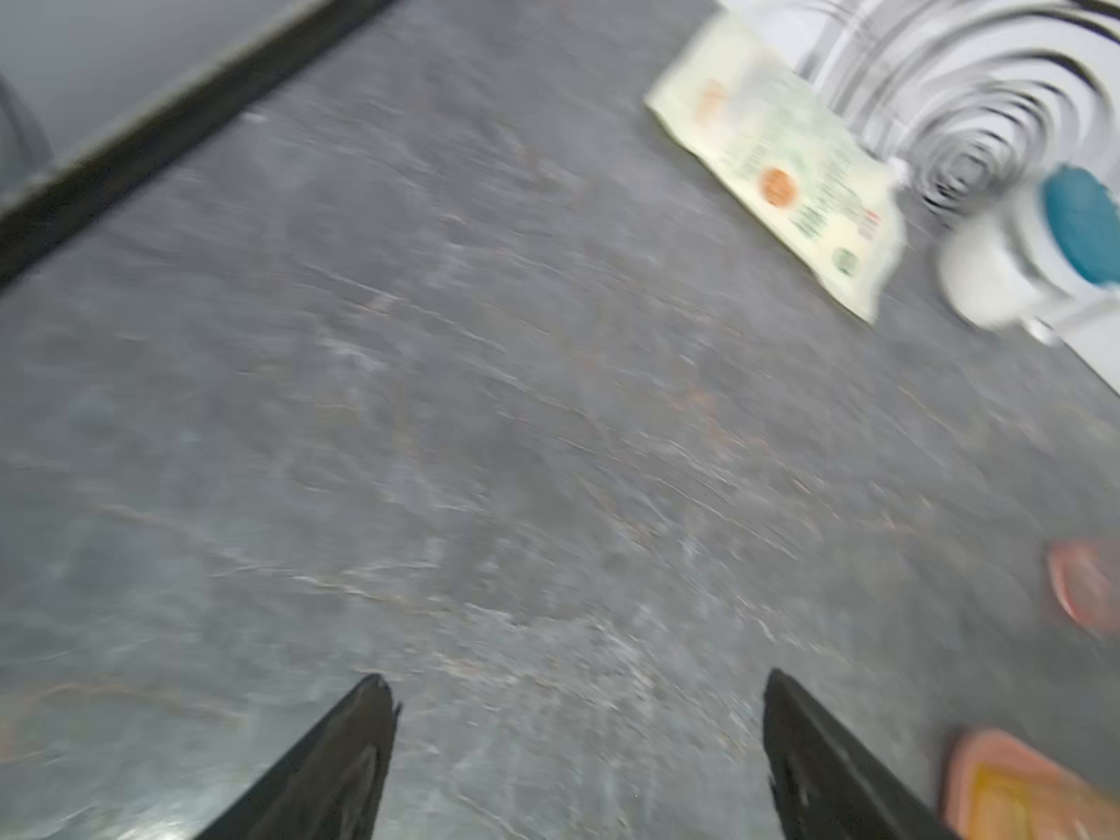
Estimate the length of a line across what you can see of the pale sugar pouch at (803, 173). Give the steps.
Physical size ≈ 21.3 cm
Edges: (683, 53), (895, 264)
Size in the image = √((895 − 683)² + (264 − 53)²) = 299 px
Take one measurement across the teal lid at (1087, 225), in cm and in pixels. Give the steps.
Physical size ≈ 8.3 cm
Edges: (1057, 169), (1118, 284)
Size in the image = √((1118 − 1057)² + (284 − 169)²) = 130 px
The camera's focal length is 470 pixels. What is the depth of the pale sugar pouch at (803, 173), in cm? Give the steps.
Depth = focal length × physical size / size in the image = 470 × 21.3 / 299 = 33.5 cm
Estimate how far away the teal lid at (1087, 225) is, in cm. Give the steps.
Depth = focal length × physical size / size in the image = 470 × 8.3 / 130 = 30.0 cm
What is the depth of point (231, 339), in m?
0.201
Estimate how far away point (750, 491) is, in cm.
27.3
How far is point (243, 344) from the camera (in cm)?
20.2
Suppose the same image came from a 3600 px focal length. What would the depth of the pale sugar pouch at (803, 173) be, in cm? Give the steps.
Depth = focal length × physical size / size in the image = 3600 × 21.3 / 299 = 256.5 cm
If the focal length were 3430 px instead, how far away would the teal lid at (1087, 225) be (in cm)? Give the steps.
Depth = focal length × physical size / size in the image = 3430 × 8.3 / 130 = 219.0 cm
